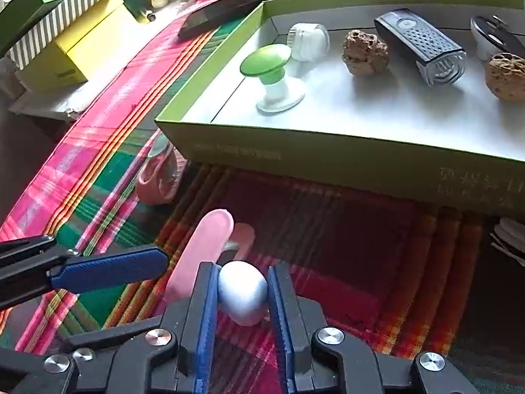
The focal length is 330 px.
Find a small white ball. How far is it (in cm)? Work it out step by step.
Location: (242, 286)
Edges: (242, 261), (242, 325)
Apparent size = 325 - 261 = 64 px
Actual size ~ 2.4 cm
Distance from the camera = focal length * actual size / apparent size = 330 * 2.4 / 64 = 12.4 cm
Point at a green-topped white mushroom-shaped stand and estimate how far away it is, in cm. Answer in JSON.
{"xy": [263, 63], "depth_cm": 18.5}
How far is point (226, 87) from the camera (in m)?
0.231
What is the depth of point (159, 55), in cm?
38.3
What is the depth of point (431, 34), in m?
0.147
